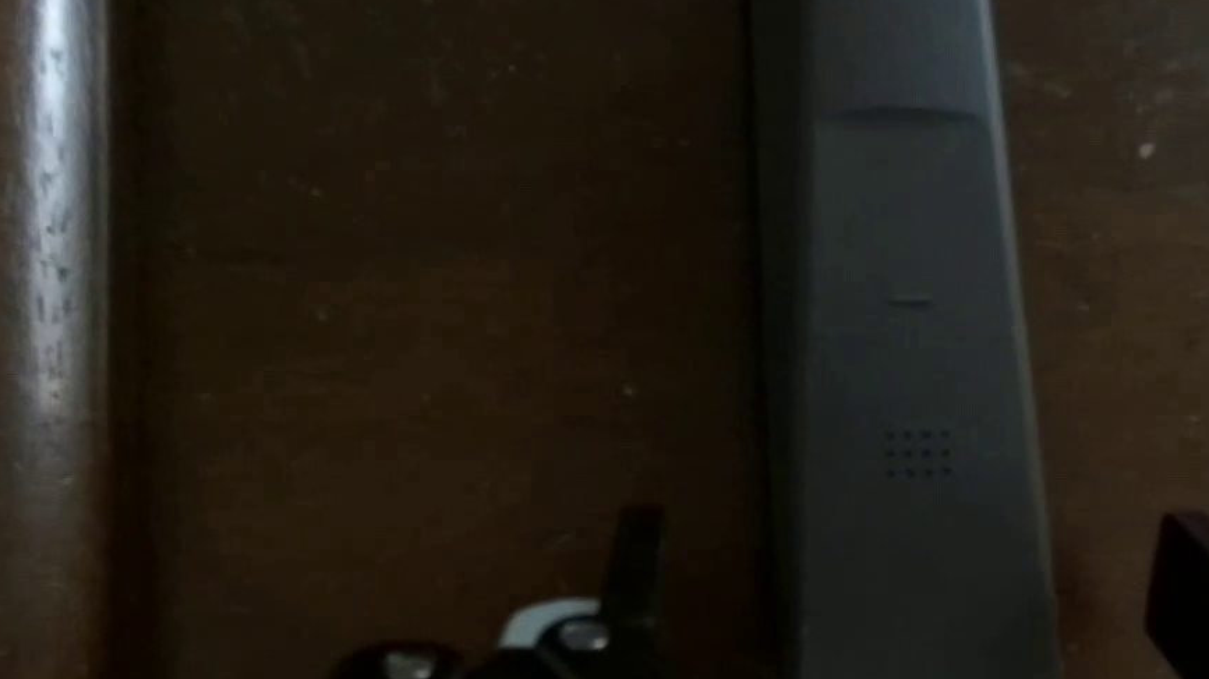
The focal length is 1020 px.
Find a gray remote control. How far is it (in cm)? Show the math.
Position in the image: (911, 343)
Edge pixels: (763, 328), (1022, 305)
Apparent span = √((1022 − 763)² + (328 − 305)²) = 260 px
True span ≈ 4.4 cm
Distance = focal length × true span / apparent span = 1020 × 4.4 / 260 = 17.3 cm
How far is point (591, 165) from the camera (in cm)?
19.1
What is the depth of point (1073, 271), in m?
0.194
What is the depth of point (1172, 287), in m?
0.194
